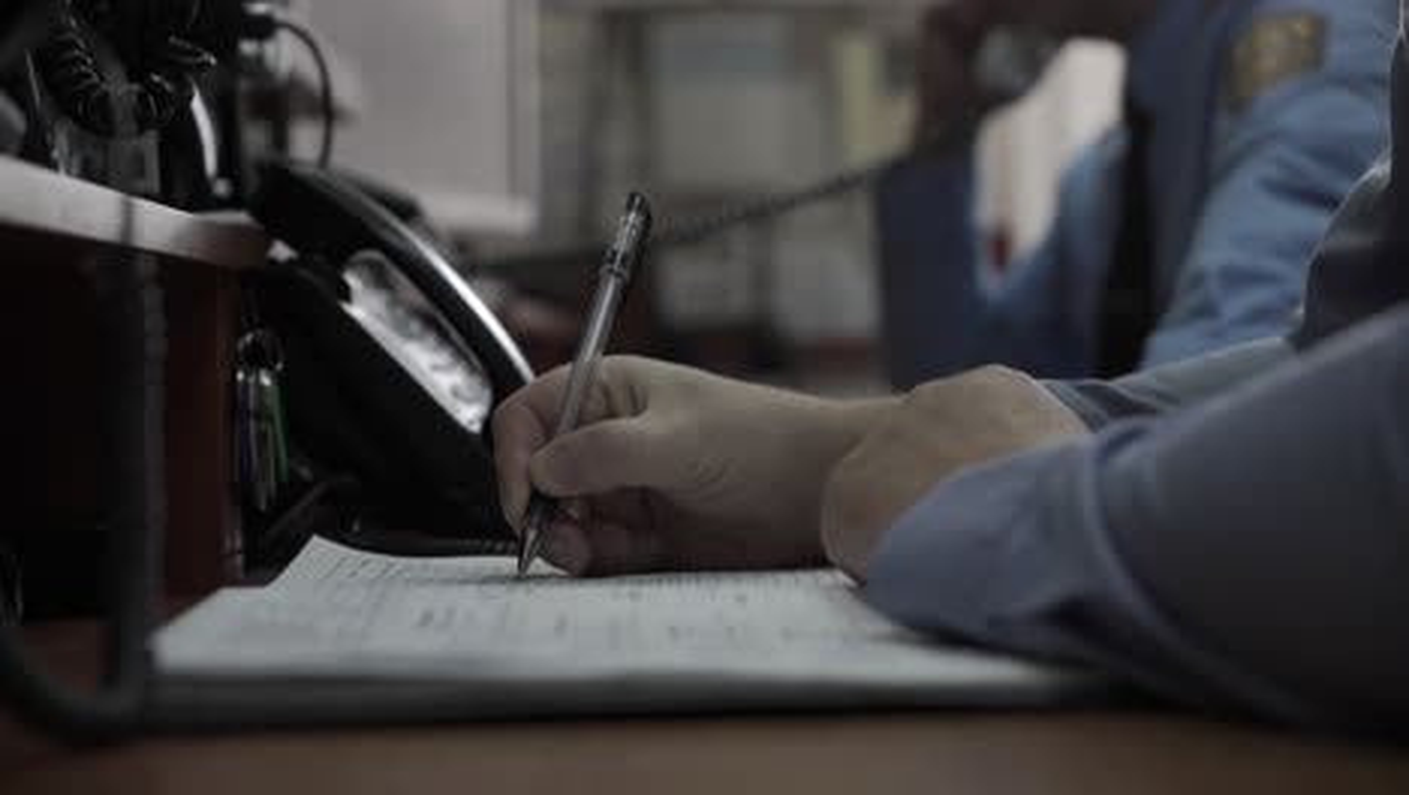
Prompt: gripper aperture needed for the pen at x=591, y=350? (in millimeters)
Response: About 9 mm.

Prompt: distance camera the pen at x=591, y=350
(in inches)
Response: Somewhere near 44.0 in.

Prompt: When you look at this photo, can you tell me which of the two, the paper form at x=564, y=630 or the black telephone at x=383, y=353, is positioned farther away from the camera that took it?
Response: I think the black telephone.

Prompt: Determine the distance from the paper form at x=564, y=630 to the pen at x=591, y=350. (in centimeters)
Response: Around 24.9 cm, point to point.

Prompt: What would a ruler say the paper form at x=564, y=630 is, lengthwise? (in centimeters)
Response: It's 27.1 cm long.

